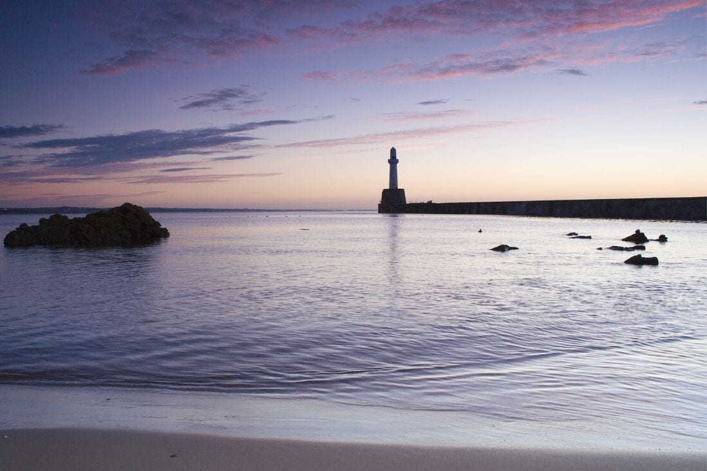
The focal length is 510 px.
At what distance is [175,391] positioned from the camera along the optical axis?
4.78 metres

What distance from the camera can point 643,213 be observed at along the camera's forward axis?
65312 millimetres

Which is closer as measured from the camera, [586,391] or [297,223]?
[586,391]

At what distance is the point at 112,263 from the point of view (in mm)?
18547

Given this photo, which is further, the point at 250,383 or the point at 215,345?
the point at 215,345

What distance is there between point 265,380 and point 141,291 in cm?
810

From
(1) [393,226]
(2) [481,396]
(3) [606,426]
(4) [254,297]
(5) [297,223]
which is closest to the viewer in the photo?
(3) [606,426]

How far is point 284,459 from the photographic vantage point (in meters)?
3.02

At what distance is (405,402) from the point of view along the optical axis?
4.43 m

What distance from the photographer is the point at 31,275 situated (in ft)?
50.0

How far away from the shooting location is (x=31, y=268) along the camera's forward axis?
17.4 m

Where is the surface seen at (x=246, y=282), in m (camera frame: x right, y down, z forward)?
(-2.85, 1.25, 13.70)

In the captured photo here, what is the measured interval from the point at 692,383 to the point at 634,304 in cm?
584

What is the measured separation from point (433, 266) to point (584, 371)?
1232cm

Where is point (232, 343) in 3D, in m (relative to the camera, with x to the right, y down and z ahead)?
(-1.62, 1.45, 6.88)

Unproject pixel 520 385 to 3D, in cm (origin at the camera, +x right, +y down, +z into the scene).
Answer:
(163, 146, 500)

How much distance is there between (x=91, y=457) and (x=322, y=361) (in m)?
3.21

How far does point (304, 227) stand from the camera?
5944cm

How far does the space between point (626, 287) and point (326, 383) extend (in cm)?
1046

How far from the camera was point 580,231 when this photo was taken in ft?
141

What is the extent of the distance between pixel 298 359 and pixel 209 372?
1054 millimetres

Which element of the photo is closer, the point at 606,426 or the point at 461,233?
the point at 606,426

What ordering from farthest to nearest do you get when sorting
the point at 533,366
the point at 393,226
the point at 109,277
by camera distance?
the point at 393,226, the point at 109,277, the point at 533,366
